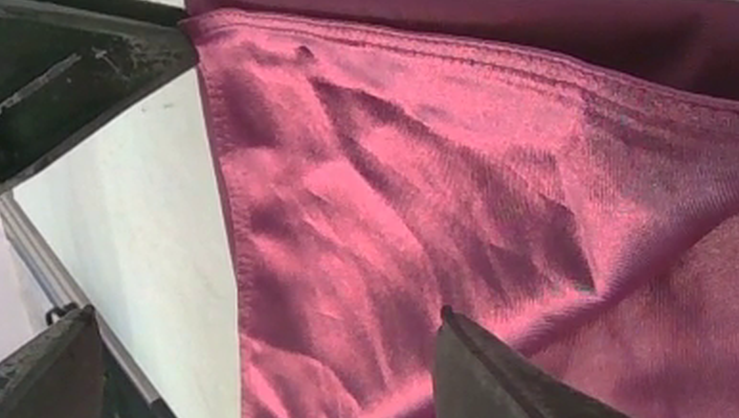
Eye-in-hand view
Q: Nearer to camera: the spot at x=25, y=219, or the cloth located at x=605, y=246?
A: The cloth located at x=605, y=246.
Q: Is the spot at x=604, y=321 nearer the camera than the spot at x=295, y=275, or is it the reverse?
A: The spot at x=604, y=321.
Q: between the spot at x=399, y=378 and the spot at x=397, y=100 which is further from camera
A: The spot at x=399, y=378.
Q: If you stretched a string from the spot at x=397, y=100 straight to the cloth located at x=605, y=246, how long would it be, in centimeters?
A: About 8.1 cm.
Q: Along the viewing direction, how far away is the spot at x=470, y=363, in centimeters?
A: About 12.2 cm.
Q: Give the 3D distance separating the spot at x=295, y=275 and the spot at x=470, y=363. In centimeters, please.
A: About 18.8 cm.
